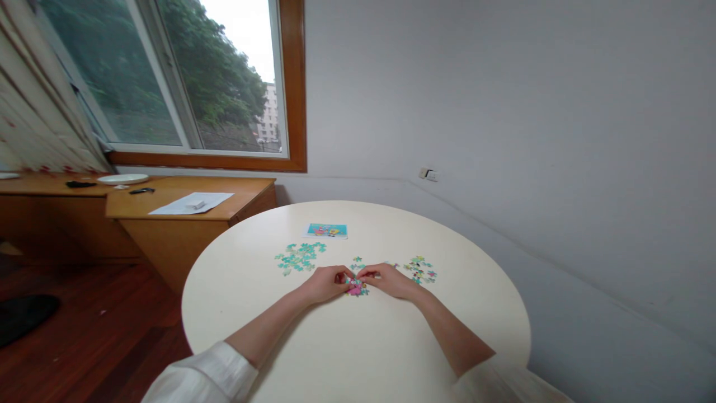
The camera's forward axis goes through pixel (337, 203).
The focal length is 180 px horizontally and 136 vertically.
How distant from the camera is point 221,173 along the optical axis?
1412mm

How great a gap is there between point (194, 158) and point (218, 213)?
0.992 m

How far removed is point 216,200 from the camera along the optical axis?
86.8cm

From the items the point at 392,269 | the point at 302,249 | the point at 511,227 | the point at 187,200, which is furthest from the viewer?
the point at 187,200

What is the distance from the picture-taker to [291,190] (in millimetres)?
1518

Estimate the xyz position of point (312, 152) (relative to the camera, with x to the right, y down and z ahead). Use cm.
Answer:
(-18.6, -50.9, 134.8)

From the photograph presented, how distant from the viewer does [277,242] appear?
0.522 m

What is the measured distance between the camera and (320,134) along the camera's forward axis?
127.8 cm

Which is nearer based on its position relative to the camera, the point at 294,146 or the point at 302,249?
the point at 302,249

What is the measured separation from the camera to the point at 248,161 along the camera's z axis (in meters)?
1.391

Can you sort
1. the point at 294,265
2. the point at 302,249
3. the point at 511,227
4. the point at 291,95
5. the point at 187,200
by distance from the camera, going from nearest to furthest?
the point at 294,265 < the point at 302,249 < the point at 511,227 < the point at 187,200 < the point at 291,95

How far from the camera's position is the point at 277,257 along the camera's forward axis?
1.499 feet

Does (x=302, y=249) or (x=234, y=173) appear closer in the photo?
(x=302, y=249)

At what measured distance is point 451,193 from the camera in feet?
3.321

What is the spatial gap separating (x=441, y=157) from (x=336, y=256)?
109.9cm

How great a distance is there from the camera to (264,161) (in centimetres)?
140.1

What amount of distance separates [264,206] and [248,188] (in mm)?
182

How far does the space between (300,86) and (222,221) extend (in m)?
1.177

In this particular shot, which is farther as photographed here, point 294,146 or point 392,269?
point 294,146

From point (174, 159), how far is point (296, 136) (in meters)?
0.954

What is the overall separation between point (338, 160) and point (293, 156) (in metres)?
0.353

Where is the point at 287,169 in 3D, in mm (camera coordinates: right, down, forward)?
(-399, -357, 1437)

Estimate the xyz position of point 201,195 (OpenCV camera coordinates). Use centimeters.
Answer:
(-67.9, -5.2, 90.0)
